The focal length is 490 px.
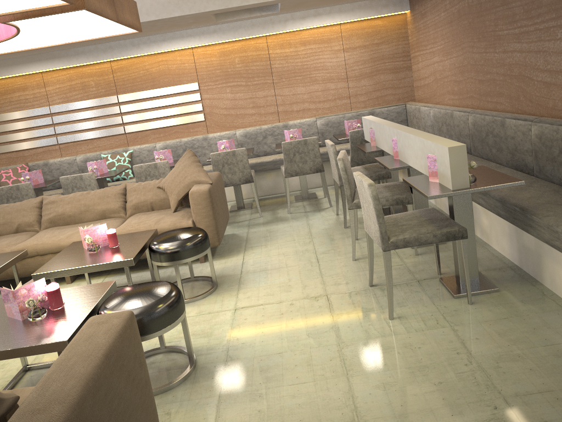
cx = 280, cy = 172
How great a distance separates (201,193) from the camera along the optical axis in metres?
3.89

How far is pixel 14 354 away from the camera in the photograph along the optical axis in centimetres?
210

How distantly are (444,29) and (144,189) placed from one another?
3392 mm

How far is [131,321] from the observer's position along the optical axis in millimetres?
1732

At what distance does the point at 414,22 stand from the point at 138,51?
3.44 m

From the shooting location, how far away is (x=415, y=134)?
3162 millimetres

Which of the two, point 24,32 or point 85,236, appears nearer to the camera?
point 24,32

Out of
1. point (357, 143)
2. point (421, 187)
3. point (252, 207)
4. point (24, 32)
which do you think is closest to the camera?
point (421, 187)

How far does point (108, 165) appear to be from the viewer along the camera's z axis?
619 cm

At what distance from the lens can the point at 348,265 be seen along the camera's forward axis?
3480 millimetres

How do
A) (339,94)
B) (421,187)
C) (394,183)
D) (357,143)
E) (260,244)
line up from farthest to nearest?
(339,94) → (357,143) → (260,244) → (394,183) → (421,187)

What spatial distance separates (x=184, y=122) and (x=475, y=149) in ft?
12.1

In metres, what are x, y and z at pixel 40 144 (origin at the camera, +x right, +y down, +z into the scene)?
(-3.18, -0.37, 6.43)

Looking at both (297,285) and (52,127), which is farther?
(52,127)

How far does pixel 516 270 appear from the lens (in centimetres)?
299

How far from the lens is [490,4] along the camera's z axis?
3.91 metres

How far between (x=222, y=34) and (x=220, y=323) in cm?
411

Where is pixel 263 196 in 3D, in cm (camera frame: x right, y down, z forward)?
(-22, 30, 609)

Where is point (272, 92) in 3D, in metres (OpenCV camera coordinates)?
(-0.11, -1.05, 6.37)

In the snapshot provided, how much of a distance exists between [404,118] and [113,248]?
4.19 m

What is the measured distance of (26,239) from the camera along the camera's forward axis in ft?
13.8

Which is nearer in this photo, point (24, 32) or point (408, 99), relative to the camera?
point (24, 32)

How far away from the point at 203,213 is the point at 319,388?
2027 mm
